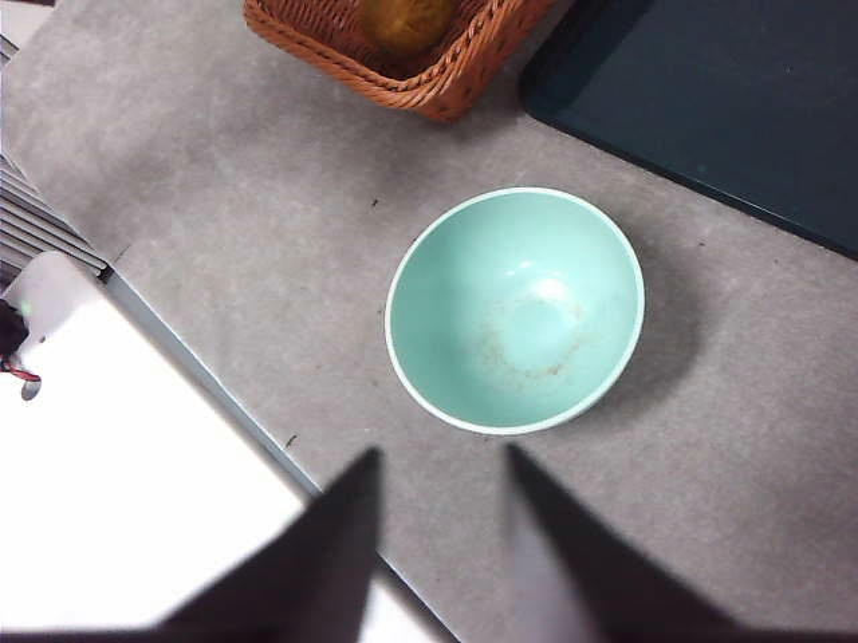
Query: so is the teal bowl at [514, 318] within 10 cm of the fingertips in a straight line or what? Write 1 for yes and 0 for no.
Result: 0
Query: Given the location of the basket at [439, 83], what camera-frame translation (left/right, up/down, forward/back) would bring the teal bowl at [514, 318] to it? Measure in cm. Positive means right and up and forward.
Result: [-4.1, +12.8, +0.0]
